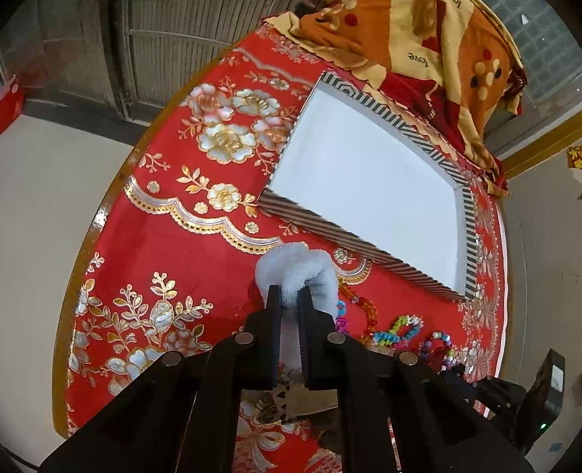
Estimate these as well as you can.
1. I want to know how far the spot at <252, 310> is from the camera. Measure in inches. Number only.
7.6
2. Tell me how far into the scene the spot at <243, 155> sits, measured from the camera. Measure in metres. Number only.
0.229
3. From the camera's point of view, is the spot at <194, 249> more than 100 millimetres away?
yes
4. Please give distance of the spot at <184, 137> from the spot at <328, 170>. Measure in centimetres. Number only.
16.1
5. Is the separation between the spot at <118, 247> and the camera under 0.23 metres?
yes
